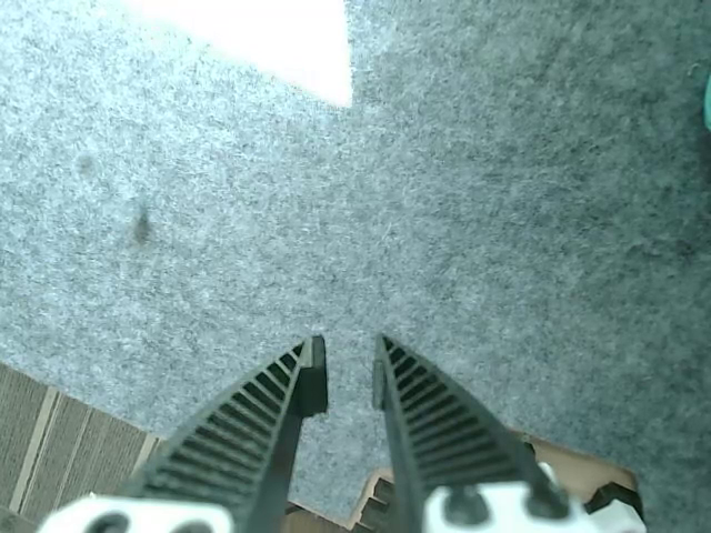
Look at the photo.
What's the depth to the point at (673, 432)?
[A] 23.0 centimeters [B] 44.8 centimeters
[A]

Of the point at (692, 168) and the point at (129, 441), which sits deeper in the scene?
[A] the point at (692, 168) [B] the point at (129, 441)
[B]

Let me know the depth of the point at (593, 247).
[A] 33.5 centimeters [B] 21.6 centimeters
[B]

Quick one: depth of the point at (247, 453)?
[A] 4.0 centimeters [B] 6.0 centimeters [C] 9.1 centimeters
[C]

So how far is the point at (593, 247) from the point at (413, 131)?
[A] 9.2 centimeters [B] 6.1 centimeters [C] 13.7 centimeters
[A]

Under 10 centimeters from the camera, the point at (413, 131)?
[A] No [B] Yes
[A]

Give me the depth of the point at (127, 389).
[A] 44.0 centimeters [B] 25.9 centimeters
[B]

